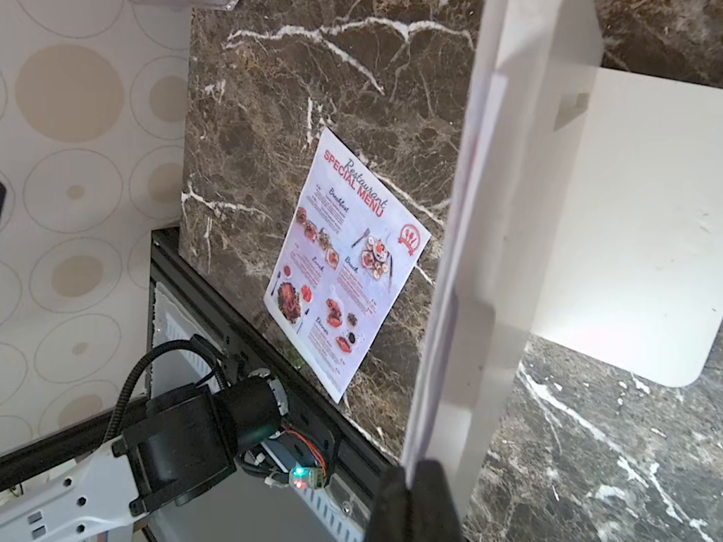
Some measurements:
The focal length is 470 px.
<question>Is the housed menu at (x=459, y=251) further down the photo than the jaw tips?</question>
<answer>No.</answer>
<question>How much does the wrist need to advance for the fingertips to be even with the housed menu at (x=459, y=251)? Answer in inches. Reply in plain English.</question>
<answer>Depth-wise, along the approach, the housed menu at (x=459, y=251) lies in front of the fingers by 0.6 in.</answer>
